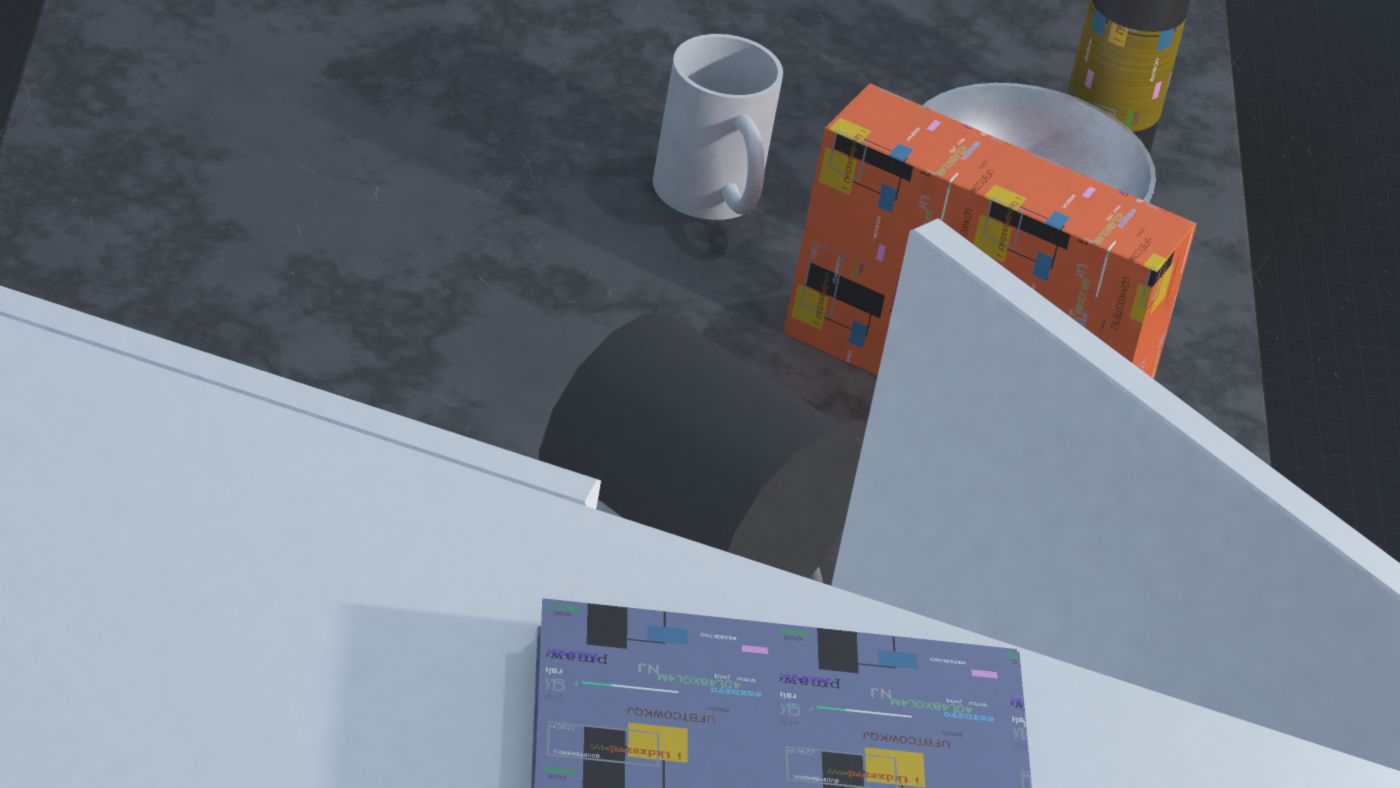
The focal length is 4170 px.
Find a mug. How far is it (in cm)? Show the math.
Pixel: (717, 126)
Edges: (700, 217), (733, 36)
Size in the image = sqrt((733 - 700)^2 + (217 - 36)^2) = 184 px
Real size ≈ 11.1 cm
Distance from the camera = focal length * real size / size in the image = 4170 * 11.1 / 184 = 251.6 cm
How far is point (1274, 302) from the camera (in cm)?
365.1
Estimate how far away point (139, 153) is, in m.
2.484
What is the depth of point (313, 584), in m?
1.269
